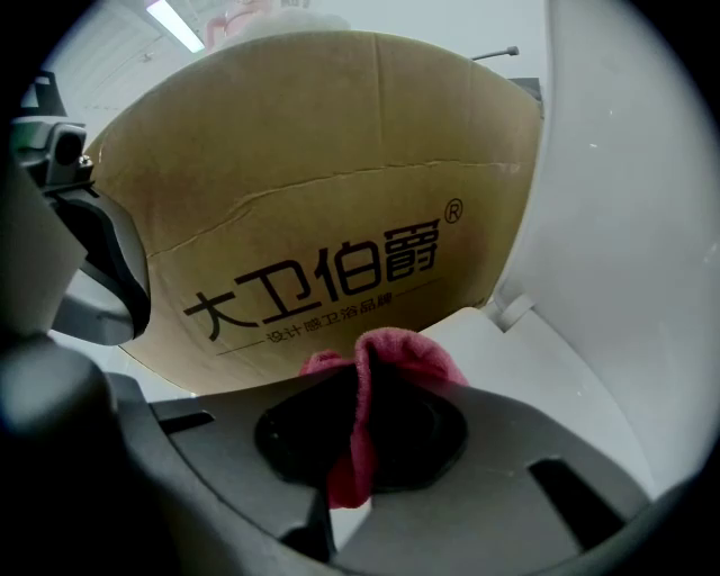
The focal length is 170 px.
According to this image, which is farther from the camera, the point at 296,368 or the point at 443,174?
the point at 296,368

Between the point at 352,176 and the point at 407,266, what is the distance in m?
0.14

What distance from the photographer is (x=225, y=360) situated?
8.83 inches

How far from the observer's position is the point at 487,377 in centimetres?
10.1

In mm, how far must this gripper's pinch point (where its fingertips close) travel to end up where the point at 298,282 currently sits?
122

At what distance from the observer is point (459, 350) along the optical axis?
4.82 inches

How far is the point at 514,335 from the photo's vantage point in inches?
4.37

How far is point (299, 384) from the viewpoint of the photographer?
7.0 centimetres

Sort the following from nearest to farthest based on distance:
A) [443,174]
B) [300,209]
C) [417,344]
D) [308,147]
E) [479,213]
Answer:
[417,344], [308,147], [300,209], [443,174], [479,213]

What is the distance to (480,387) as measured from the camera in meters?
0.10

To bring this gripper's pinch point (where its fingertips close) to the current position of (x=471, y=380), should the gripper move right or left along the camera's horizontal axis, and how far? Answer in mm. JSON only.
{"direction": "right", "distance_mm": 89}

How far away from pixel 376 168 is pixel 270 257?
138 millimetres

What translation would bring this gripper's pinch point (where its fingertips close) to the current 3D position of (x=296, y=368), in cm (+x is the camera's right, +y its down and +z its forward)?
(-12.1, 11.2, 19.0)

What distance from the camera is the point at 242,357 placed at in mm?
232

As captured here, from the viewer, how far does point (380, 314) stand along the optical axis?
0.28m

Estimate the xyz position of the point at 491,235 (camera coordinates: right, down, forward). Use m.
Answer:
(0.235, -0.087, 0.261)

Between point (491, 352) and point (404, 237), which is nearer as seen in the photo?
point (491, 352)

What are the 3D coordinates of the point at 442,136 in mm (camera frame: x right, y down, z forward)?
(86, -157, 138)

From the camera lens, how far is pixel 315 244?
173 mm

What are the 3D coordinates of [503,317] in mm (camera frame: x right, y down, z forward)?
(126, 31, 125)

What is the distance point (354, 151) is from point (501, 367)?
21.7 centimetres

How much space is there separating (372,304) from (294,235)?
15.2 centimetres

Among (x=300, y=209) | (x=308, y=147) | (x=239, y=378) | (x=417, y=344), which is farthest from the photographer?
(x=239, y=378)

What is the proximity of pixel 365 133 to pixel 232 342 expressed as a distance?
307mm

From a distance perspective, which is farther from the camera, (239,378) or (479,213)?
(239,378)

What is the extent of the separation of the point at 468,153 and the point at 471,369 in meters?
0.23

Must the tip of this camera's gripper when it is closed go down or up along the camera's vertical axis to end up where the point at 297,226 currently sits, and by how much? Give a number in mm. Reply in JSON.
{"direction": "up", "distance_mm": 108}
